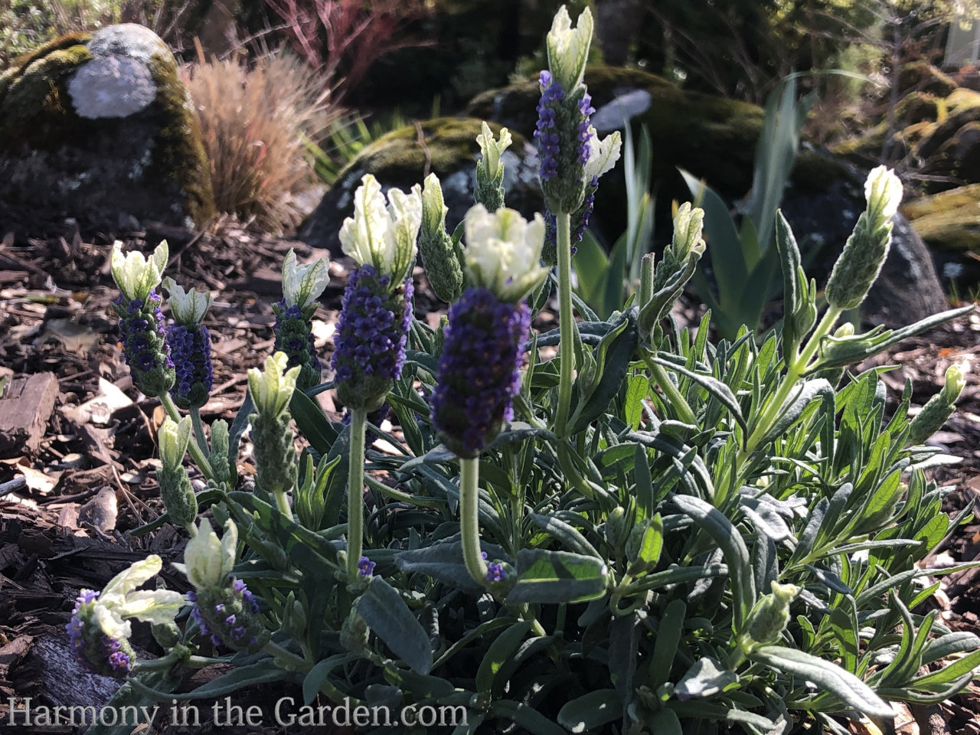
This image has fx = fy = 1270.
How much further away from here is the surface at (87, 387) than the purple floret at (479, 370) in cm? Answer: 16.0 cm.
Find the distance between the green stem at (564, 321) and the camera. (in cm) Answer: 25.0 cm.
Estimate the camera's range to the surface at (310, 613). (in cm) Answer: 25.8 cm.
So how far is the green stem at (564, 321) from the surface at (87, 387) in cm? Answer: 19.2 cm.
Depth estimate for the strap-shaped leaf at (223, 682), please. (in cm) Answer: 25.7 cm.
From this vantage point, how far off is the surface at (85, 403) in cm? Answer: 37.8 cm.
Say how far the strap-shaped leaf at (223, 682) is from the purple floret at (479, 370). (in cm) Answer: 8.8 cm.
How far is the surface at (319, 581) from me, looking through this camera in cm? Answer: 25.8 cm.
